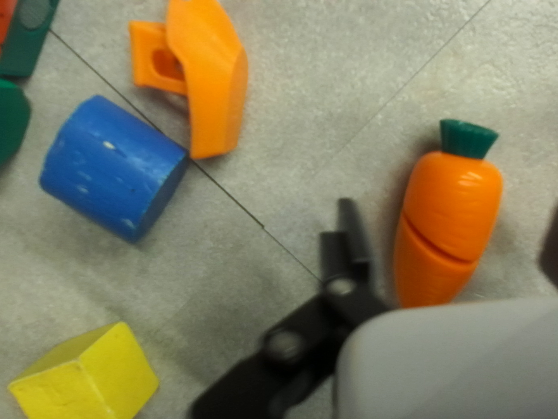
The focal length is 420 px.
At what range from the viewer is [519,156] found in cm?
16.6

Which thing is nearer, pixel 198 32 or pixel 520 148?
pixel 198 32

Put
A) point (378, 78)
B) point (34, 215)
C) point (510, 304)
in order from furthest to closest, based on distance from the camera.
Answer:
1. point (34, 215)
2. point (378, 78)
3. point (510, 304)

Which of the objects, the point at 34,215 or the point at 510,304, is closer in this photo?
the point at 510,304

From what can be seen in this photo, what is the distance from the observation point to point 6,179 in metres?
0.192

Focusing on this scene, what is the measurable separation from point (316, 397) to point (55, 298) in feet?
0.443

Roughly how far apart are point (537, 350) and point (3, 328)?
233mm

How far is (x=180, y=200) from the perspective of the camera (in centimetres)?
18.6

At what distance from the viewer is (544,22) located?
152 millimetres

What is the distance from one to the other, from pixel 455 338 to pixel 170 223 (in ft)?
0.466

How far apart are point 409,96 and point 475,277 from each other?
0.086 metres

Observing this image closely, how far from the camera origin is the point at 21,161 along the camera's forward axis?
0.619ft

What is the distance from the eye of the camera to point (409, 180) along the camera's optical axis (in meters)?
0.160

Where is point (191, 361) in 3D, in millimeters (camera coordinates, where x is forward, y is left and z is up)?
(208, 43, -75)

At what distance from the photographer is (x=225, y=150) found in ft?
0.529

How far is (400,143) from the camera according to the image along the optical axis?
169 mm

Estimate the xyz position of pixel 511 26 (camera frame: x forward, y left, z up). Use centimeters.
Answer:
(15.3, -8.8, 7.0)

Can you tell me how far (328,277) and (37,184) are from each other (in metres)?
0.145

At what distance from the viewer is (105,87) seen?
0.577ft

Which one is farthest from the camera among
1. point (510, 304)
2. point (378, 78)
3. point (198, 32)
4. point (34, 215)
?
point (34, 215)

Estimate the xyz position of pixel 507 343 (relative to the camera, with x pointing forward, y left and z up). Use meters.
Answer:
(0.071, -0.040, -0.024)

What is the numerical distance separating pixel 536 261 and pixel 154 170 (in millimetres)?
164

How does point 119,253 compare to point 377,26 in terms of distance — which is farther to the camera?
point 119,253
